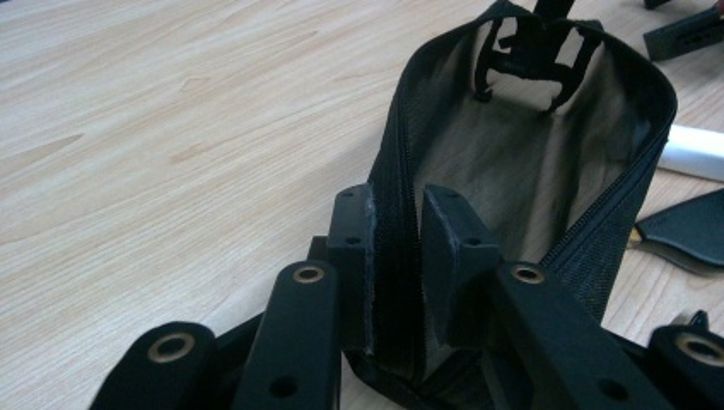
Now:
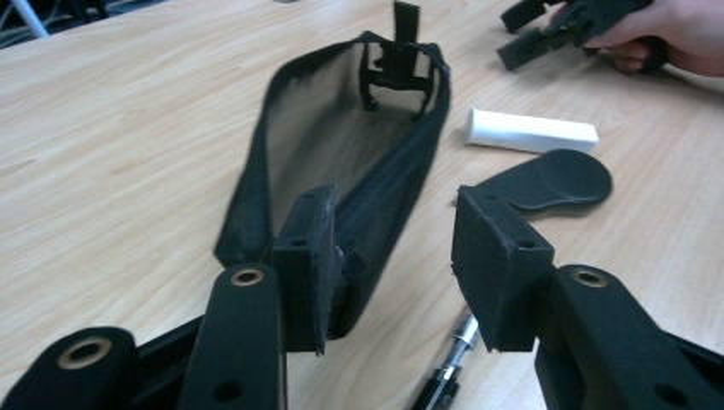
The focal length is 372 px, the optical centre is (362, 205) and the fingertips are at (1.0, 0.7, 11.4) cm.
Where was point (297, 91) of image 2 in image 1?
[430, 82]
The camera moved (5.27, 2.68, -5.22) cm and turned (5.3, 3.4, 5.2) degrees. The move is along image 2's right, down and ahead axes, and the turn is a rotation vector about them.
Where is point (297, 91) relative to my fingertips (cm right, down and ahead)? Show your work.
In image 1: (430, 82)
Lens distortion: small
With the camera's turn undone = (430, 82) rotated by (-5.3, -3.4, -5.2) degrees = (396, 116)
Disparity in x = 396 - 297 = 99 px
Pixels from centre = 396 - 362 = 34 px
Depth = (focal length * move right - pixels from centre * move ahead) / disparity = (372 * 5.27 - 34 * (-5.22)) / 99 = (1960.44 - (-177.48)) / 99 = 2137.92 / 99 = 21.6 cm
Right of the camera = (x - centre x) * depth / focal length = (297 - 362) * 21.6 / 372 = -3.8 cm
Down from the camera = (y - centre y) * depth / focal length = (91 - 205) * 21.6 / 372 = -6.6 cm
From the fingertips = (right, down, depth) - fingertips = (-3.8, -6.6, 21.6) - (1.0, 0.7, 11.4) = (-4.8, -7.3, 10.2) cm
Between the fingers? no
